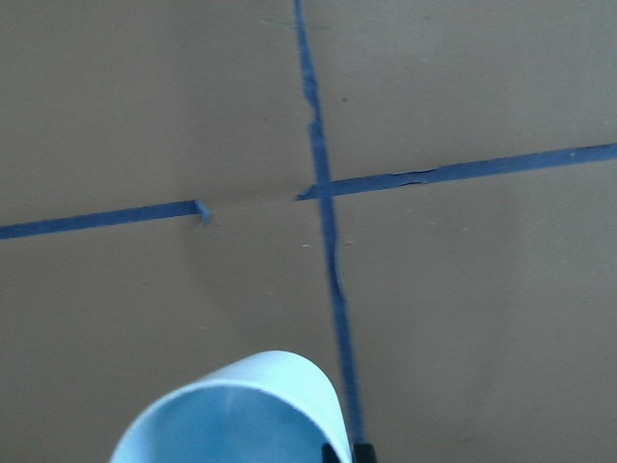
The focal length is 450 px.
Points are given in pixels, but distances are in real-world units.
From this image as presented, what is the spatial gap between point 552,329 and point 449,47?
7.44 inches

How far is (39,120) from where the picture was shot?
32.2 cm

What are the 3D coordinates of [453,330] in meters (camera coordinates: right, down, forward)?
(0.092, 0.064, 0.284)

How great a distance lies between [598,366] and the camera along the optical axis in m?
0.273

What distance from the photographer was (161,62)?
310mm

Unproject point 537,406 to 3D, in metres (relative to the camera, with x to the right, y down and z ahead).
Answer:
(0.142, 0.110, 0.278)

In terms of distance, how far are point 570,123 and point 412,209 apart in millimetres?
110

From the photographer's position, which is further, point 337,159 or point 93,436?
point 93,436

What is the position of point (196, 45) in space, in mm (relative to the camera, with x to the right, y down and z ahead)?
(-78, -127, 306)

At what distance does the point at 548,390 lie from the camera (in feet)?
0.909

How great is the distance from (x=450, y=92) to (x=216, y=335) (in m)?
0.223

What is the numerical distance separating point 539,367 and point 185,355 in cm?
23.1

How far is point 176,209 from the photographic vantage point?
0.308 metres

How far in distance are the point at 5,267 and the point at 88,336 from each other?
8.1cm

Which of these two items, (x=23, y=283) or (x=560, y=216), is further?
(x=23, y=283)

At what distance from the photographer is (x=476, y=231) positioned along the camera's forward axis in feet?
0.928

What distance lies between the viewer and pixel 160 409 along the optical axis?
18.6 centimetres

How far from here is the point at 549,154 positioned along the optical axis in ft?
0.910

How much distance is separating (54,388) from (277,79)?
270 millimetres

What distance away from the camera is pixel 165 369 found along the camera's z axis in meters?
0.309

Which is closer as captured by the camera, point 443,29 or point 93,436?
point 443,29
